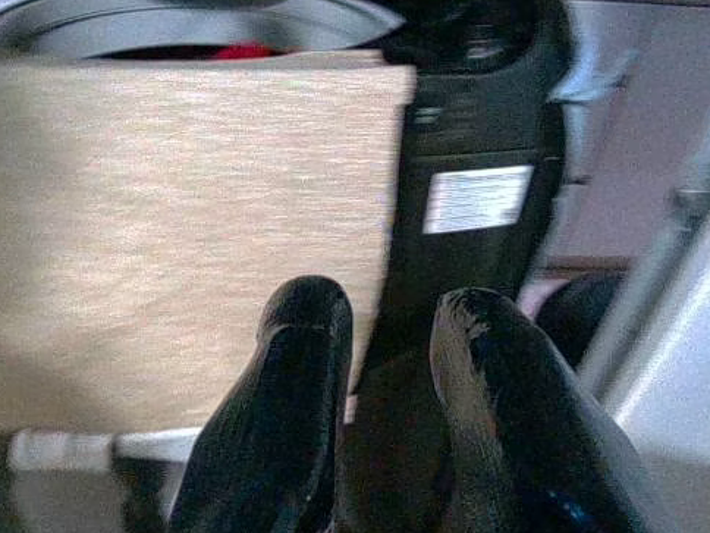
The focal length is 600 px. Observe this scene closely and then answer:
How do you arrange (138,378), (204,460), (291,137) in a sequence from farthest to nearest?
(138,378), (291,137), (204,460)

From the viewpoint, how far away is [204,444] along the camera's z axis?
2.58 inches

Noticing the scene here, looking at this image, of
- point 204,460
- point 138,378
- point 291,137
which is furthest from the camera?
point 138,378

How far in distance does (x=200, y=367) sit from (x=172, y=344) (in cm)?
2.9

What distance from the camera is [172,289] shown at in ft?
1.242

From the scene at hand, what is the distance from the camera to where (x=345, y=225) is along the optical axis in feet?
1.206

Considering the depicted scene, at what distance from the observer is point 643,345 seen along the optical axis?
0.400 m

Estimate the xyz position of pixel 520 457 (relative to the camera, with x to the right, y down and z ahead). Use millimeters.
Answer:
(17, 20, 62)

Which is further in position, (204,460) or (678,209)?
(678,209)

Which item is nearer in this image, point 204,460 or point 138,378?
point 204,460

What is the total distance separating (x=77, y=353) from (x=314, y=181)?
0.681ft

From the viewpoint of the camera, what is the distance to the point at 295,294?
0.092 m

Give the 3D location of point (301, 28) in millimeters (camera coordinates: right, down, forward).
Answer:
(-67, -293, 716)

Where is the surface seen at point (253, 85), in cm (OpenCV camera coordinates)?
(-5.5, -9.8, 31.5)

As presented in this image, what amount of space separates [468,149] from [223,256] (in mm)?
165

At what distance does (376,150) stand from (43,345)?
0.855 feet

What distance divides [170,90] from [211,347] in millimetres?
181

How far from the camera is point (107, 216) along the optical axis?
34.5cm

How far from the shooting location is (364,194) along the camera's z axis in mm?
357

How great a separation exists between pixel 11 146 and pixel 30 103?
0.028 metres

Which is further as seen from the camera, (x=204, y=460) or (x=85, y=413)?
(x=85, y=413)

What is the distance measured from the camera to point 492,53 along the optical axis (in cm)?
35.8

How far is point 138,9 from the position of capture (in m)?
0.693
